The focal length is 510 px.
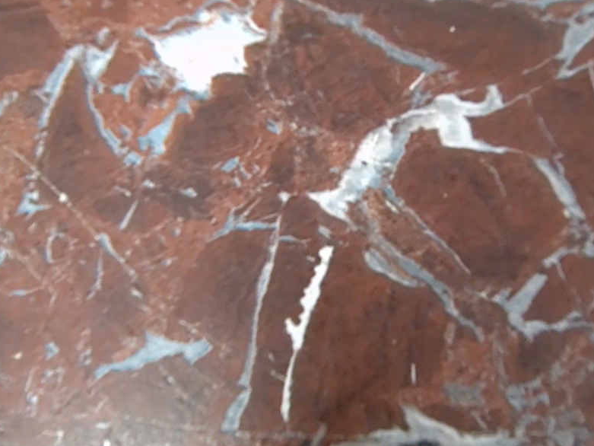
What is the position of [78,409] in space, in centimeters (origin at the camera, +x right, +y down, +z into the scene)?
(-4.1, 3.3, 10.8)

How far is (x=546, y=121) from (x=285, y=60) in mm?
55

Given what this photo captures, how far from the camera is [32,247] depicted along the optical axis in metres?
0.11

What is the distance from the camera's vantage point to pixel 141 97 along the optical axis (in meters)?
0.11

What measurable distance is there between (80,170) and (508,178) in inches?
3.37

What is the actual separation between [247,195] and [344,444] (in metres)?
0.05

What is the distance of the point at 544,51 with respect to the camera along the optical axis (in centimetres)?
9.7

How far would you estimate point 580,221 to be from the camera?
0.318ft

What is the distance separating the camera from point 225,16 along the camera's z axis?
10.5 centimetres

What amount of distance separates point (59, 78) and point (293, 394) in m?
0.07

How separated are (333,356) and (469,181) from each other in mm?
42

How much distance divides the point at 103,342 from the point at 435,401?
6.5cm

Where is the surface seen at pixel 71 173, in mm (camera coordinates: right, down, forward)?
(-44, -10, 108)

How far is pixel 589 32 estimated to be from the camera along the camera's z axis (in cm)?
9.6

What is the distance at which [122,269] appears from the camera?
0.11m

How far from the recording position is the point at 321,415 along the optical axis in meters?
0.10

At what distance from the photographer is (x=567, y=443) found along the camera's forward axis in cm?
9.8

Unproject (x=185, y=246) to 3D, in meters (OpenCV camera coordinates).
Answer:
(-0.021, 0.004, 0.106)
